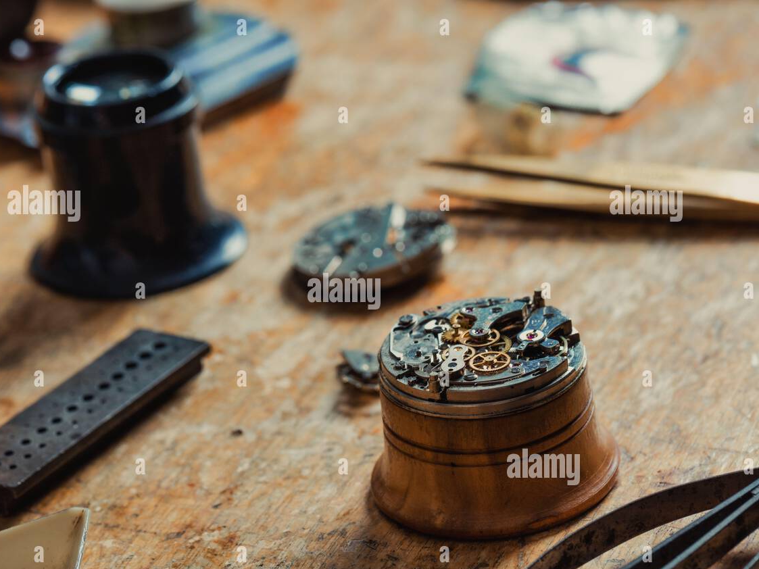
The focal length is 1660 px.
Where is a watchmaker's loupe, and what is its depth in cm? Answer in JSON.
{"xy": [127, 180], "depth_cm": 27.8}
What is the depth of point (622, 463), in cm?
22.8
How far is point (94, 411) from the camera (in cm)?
24.3
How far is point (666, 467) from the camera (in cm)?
22.6
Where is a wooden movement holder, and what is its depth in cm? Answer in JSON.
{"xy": [476, 466], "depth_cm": 21.4}
